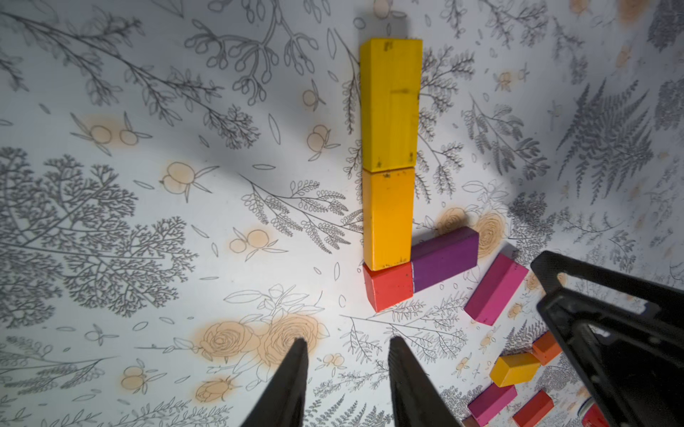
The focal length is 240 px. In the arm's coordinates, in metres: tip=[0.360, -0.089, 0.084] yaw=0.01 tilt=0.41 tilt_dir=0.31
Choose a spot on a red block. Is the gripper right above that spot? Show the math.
Red block: pixel (388, 282)
Going straight down, the gripper lands at: (305, 262)
Gap right in the image ~ 0.051 m
Gap up in the image ~ -0.017 m
Image right, in the arm's axes = (cos(yaw), sin(yaw)) = (cos(0.01), sin(0.01)) = (1.000, 0.010)
Image up, in the arm's axes = (-sin(yaw), cos(yaw)) = (-0.010, 1.000)
Move = gap right * image right + gap up * image up = 0.051 * (1.000, 0.010) + (-0.017) * (-0.010, 1.000) = (0.051, -0.016) m
Goal = tip + move = (0.360, -0.089) + (0.051, -0.016) = (0.411, -0.105) m
Distance to move = sqrt(0.051**2 + (-0.016)**2) = 0.053 m
Lined up (within 0.02 m)? 0.053 >= 0.02, so no
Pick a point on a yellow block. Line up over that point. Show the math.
Yellow block: pixel (390, 58)
Going straight down, the gripper lands at: (305, 262)
Gap right in the image ~ 0.043 m
Gap up in the image ~ 0.106 m
Image right, in the arm's axes = (cos(yaw), sin(yaw)) = (cos(0.01), sin(0.01)) = (1.000, 0.010)
Image up, in the arm's axes = (-sin(yaw), cos(yaw)) = (-0.010, 1.000)
Move = gap right * image right + gap up * image up = 0.043 * (1.000, 0.010) + 0.106 * (-0.010, 1.000) = (0.042, 0.106) m
Goal = tip + move = (0.360, -0.089) + (0.042, 0.106) = (0.402, 0.017) m
Distance to move = sqrt(0.042**2 + 0.106**2) = 0.114 m
Lined up before the move (within 0.02 m)? 0.114 >= 0.02, so no
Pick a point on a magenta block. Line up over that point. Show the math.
Magenta block: pixel (497, 286)
Going straight down, the gripper lands at: (305, 262)
Gap right in the image ~ 0.160 m
Gap up in the image ~ -0.048 m
Image right, in the arm's axes = (cos(yaw), sin(yaw)) = (cos(0.01), sin(0.01)) = (1.000, 0.010)
Image up, in the arm's axes = (-sin(yaw), cos(yaw)) = (-0.010, 1.000)
Move = gap right * image right + gap up * image up = 0.160 * (1.000, 0.010) + (-0.048) * (-0.010, 1.000) = (0.160, -0.046) m
Goal = tip + move = (0.360, -0.089) + (0.160, -0.046) = (0.520, -0.135) m
Distance to move = sqrt(0.160**2 + (-0.046)**2) = 0.166 m
Lined up before the move (within 0.02 m)? 0.166 >= 0.02, so no
